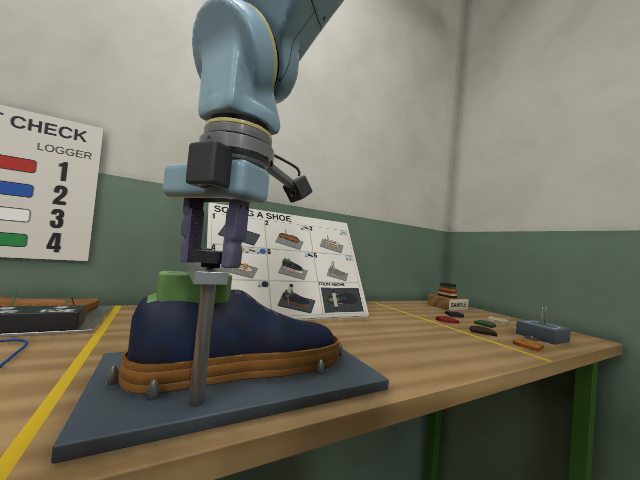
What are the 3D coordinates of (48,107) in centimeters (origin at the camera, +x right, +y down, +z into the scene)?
(-57.7, -28.1, 58.1)

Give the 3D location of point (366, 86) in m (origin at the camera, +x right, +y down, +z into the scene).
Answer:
(0.167, -0.552, 0.983)

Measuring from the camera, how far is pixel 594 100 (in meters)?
0.822

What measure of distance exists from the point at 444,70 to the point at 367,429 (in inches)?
54.18

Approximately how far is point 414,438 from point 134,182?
1.356 meters

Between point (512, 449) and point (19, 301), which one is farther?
point (512, 449)

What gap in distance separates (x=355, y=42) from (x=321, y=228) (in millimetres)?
680

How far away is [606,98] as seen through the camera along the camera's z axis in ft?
2.623

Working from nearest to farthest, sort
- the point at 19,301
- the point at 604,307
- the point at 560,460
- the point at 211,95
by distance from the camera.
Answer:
the point at 211,95 < the point at 19,301 < the point at 604,307 < the point at 560,460

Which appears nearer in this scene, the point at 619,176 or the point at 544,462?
the point at 619,176

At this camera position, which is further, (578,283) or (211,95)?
(578,283)

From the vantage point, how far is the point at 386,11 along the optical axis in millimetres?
1021

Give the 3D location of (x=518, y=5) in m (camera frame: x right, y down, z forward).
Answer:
(0.756, -0.893, 1.042)

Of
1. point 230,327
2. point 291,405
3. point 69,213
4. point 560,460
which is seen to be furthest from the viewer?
point 560,460

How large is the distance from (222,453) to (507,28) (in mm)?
1544

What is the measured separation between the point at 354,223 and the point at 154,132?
63.8 cm

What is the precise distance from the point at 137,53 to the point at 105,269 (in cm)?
51.8

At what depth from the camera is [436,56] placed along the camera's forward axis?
1.157 m

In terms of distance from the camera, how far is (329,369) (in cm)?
37.1

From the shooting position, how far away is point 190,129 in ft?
2.337

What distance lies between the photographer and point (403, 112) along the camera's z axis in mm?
1072

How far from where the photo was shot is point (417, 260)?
1120mm

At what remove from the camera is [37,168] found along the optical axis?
567 mm
